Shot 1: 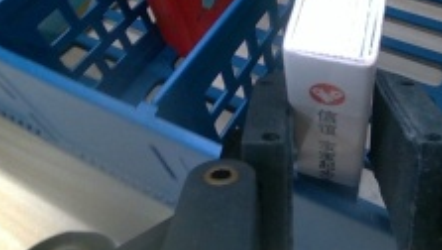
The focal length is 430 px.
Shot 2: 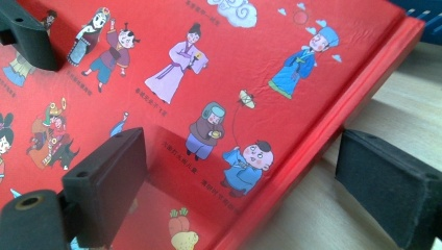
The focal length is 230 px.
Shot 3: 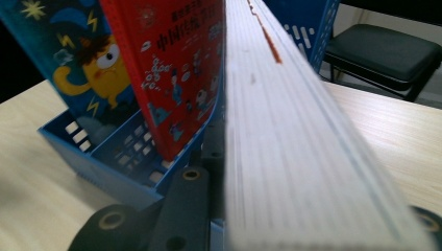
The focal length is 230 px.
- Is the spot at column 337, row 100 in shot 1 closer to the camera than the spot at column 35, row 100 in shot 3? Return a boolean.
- True
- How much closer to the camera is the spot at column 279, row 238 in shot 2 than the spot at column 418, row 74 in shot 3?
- 741 millimetres.
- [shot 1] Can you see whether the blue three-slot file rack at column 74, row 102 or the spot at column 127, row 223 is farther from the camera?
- The spot at column 127, row 223.
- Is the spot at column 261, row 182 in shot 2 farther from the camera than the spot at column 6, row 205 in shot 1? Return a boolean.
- False
